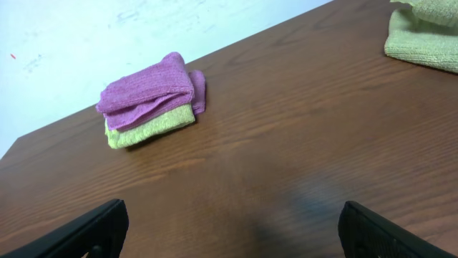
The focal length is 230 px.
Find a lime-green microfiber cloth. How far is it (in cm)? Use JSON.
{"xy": [175, 118], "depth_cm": 37.7}
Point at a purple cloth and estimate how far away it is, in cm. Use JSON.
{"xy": [152, 92], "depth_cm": 35.6}
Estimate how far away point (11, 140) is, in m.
0.635
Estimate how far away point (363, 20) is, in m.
0.458
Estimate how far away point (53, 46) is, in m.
0.524
